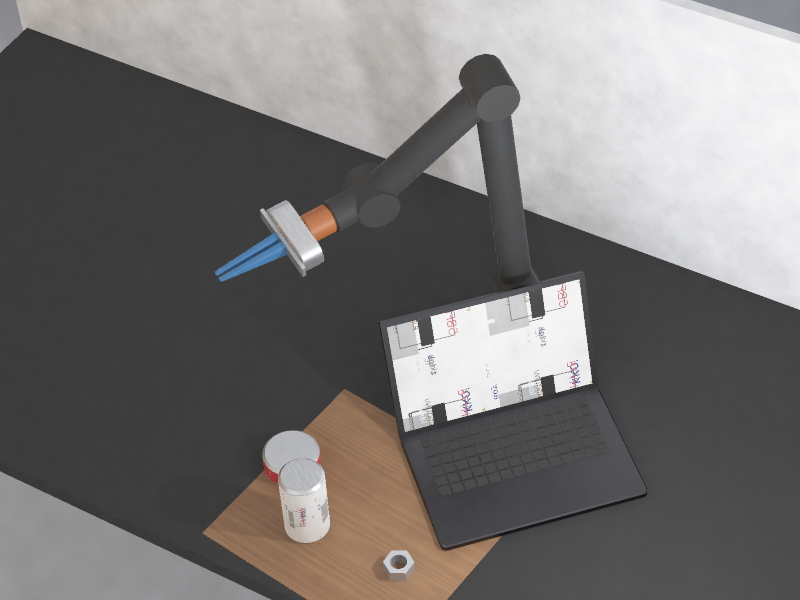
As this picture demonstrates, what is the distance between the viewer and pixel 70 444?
2.911 metres

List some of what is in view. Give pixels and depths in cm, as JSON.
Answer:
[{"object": "can", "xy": [288, 451], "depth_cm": 284.0}]

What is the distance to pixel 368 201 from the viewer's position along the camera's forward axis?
2.736m

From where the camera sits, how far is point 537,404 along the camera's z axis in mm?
2912

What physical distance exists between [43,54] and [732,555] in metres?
1.610

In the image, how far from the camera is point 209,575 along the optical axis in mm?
3793

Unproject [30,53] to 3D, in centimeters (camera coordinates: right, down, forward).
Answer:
(-68.1, -45.4, 353.9)

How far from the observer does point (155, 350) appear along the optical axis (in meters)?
3.033

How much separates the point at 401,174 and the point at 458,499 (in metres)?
0.482

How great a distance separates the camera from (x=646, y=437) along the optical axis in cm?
287.6

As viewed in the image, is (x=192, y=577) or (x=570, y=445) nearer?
(x=570, y=445)

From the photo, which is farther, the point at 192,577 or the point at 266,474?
the point at 192,577

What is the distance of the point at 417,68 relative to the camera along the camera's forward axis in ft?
10.219

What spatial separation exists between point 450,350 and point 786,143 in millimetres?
579

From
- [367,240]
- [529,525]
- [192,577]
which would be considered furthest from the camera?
[192,577]

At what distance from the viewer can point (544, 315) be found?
9.384 ft

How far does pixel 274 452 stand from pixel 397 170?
18.29 inches

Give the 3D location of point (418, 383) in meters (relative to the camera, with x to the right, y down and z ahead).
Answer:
(0.027, 0.124, 2.850)
